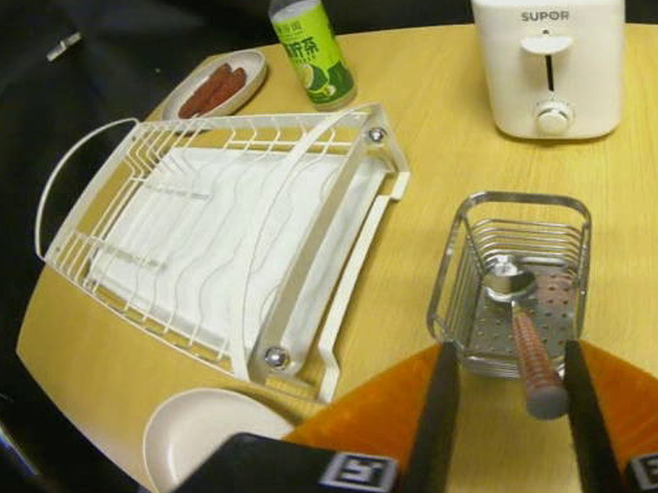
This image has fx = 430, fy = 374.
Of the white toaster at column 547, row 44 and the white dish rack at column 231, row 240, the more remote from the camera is the white dish rack.
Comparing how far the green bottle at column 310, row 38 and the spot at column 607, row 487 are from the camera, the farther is the green bottle at column 310, row 38.
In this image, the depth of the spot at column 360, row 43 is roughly 593 millimeters.
